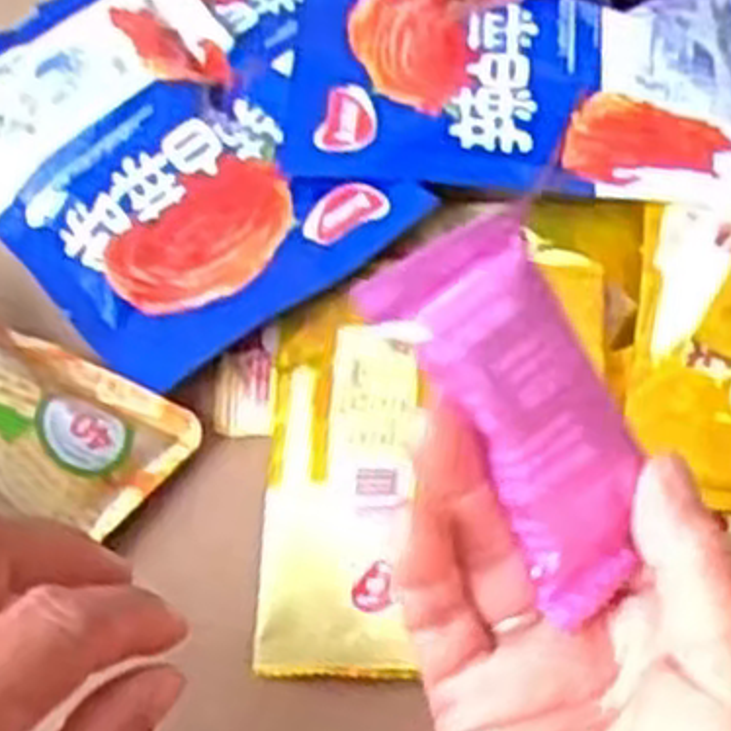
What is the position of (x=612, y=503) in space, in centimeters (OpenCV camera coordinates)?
(5.7, 3.2, 32.5)

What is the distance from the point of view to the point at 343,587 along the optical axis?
0.394 m

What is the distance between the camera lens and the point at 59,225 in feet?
1.547

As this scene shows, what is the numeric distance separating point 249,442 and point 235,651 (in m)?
0.074

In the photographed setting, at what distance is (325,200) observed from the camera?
475 millimetres

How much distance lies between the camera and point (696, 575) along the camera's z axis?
12.19 inches

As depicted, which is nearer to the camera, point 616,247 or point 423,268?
point 423,268

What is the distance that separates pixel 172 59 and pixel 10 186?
0.249 feet

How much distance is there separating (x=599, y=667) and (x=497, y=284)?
96mm

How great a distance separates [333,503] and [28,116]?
185 millimetres

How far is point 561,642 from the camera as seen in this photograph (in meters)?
0.332

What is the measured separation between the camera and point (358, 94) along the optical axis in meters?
0.496

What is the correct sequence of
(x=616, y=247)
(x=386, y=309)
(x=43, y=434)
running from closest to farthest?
(x=386, y=309) < (x=43, y=434) < (x=616, y=247)

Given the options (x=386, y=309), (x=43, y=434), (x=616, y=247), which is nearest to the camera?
(x=386, y=309)

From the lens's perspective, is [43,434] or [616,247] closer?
[43,434]

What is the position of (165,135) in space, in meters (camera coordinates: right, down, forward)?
(-0.068, -0.077, 0.482)

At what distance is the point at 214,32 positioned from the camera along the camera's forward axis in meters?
0.520

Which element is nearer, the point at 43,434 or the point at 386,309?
the point at 386,309

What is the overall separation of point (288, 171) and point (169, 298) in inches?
2.43

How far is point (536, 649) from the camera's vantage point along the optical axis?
13.06 inches

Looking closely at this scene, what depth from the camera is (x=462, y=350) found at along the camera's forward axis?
307 mm

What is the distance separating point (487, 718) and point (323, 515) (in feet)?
0.329

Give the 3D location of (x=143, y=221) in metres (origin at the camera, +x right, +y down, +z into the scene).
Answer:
(-0.074, -0.047, 0.467)
